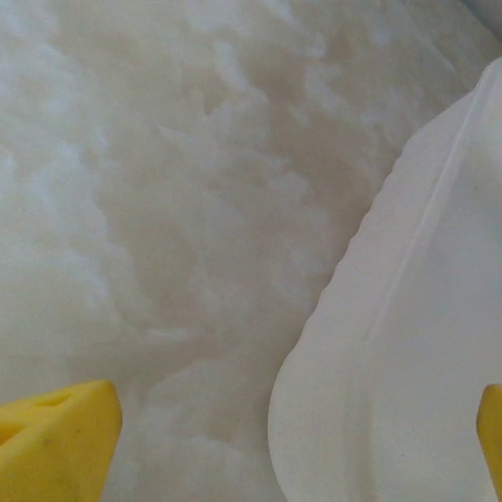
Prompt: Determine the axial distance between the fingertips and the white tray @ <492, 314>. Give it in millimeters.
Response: Roughly 136 mm ahead of the tips.

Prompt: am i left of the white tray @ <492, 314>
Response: Yes

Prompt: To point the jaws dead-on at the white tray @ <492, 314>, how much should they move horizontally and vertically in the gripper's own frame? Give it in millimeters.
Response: You'd move 116 mm to the right and 68 mm down.

